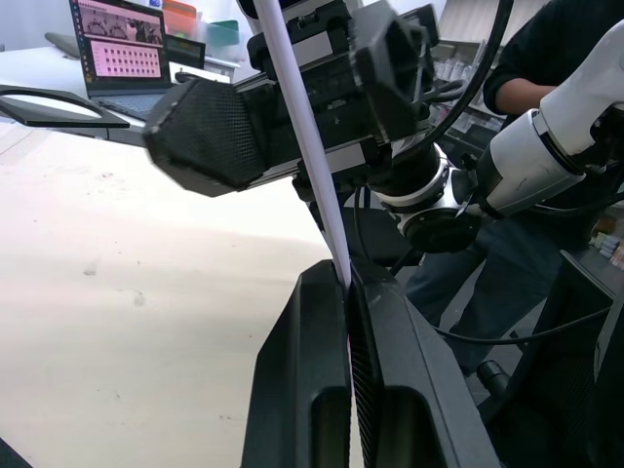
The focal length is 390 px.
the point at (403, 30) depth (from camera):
115 millimeters
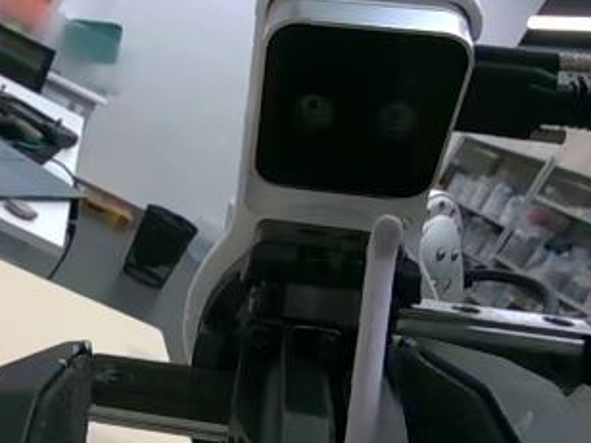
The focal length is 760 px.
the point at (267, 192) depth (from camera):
171 millimeters
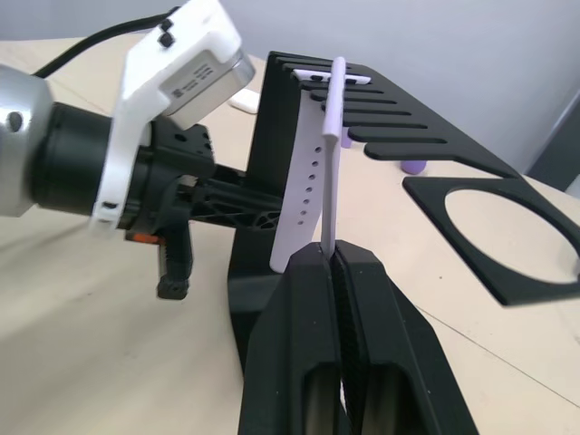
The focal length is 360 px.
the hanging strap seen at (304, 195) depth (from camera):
192 millimeters
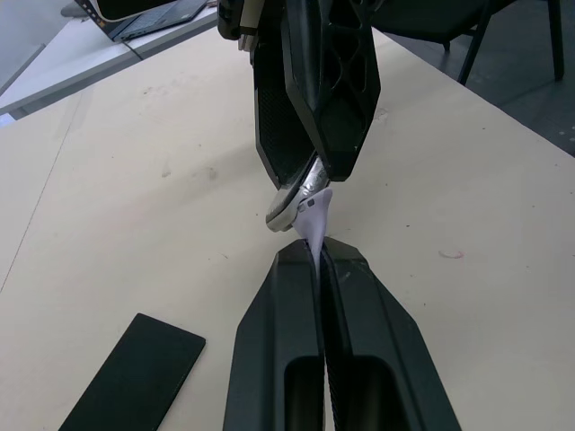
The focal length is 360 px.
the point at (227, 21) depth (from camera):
142 millimeters
